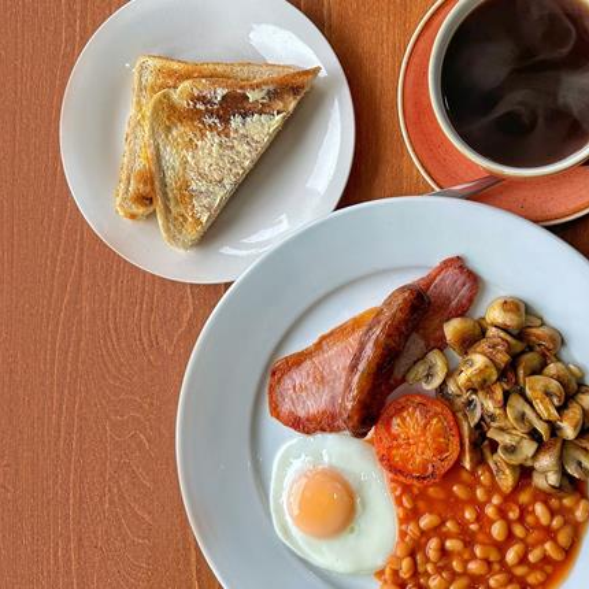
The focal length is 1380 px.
Looking at the fried egg, how wide is it? Answer in inches. Return JSON. -> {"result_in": 2.8}
Give your best guess for how wide the sausage is. Answer in inches. Return JSON. -> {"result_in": 0.9}
Tell me the actual length of the sausage. Answer in inches. Return JSON. -> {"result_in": 3.6}
